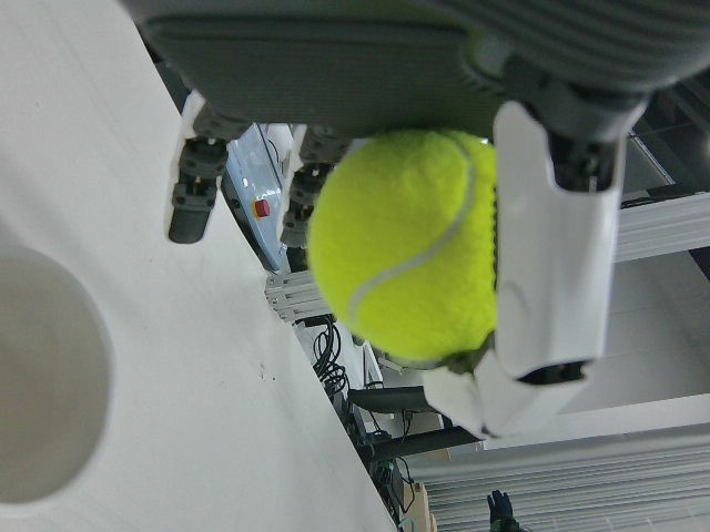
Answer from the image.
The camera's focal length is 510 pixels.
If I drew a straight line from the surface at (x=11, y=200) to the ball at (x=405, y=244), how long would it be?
295 mm.
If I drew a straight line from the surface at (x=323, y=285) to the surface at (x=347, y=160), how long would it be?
29 mm.
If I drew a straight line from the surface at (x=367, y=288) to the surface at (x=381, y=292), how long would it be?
3 mm.
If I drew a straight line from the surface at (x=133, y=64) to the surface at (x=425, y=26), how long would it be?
465 mm.
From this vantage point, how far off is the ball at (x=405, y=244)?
104 mm.
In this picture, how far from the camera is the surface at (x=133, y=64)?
466 mm.
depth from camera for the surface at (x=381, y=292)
108 mm.
